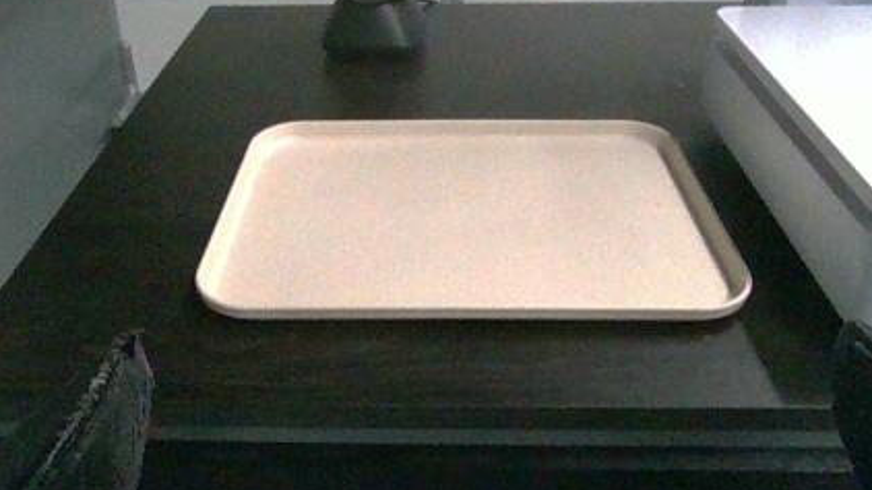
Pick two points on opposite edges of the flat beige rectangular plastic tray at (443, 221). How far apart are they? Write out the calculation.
Physical size ≈ 30.4 cm
Opposite edges: (218, 221), (718, 221)
Apparent size = 718 − 218 = 500 px
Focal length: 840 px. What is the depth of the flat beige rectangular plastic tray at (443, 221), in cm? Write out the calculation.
Distance = focal length × physical size ÷ apparent size = 840 × 30.4 ÷ 500 = 51.1 cm
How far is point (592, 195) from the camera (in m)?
0.546
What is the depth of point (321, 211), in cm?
54.0
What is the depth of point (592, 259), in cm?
48.3
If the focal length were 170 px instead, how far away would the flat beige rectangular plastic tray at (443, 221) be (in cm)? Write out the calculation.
Distance = focal length × physical size ÷ apparent size = 170 × 30.4 ÷ 500 = 10.3 cm
